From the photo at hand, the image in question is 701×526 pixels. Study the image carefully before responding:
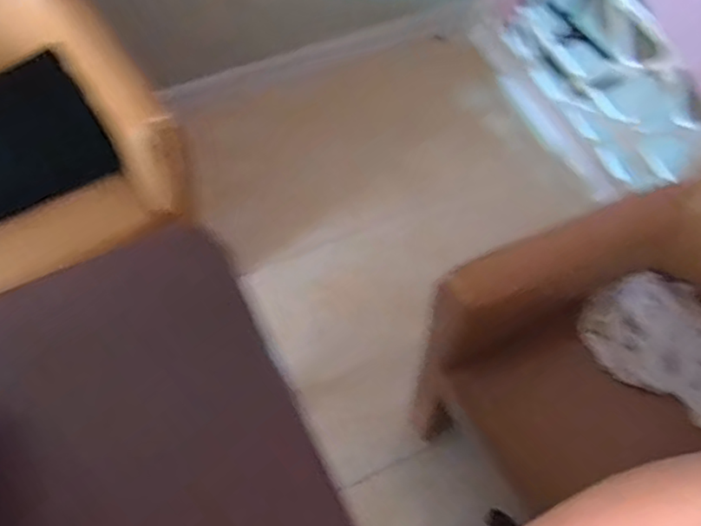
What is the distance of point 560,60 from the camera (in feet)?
6.237

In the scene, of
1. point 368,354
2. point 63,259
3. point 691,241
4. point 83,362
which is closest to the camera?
point 83,362

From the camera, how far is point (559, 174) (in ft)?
6.615

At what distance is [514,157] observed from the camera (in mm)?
2066

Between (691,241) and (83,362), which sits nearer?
(83,362)

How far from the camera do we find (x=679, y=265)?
1116 mm

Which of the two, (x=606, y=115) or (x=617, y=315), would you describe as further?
(x=606, y=115)

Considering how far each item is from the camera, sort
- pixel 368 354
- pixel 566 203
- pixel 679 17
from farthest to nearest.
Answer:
pixel 566 203
pixel 368 354
pixel 679 17

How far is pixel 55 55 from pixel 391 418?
3.910 ft

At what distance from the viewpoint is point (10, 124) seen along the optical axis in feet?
4.461

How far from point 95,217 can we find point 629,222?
105.2 centimetres

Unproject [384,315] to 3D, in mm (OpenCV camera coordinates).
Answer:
(96, 147, 1781)

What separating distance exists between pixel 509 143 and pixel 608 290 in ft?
3.345

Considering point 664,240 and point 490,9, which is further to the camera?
point 490,9

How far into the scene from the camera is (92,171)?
1444 mm

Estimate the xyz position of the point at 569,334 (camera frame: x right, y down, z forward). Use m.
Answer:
(0.391, 0.128, 1.130)

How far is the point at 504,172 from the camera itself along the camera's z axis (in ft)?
6.791

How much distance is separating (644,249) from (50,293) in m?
0.969

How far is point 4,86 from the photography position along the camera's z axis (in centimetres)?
132.5

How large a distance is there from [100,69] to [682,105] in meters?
1.362

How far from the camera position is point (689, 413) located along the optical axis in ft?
3.596

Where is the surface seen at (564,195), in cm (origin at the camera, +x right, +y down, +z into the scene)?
(67.6, -21.2, 200.0)

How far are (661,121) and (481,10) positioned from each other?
75.1 centimetres
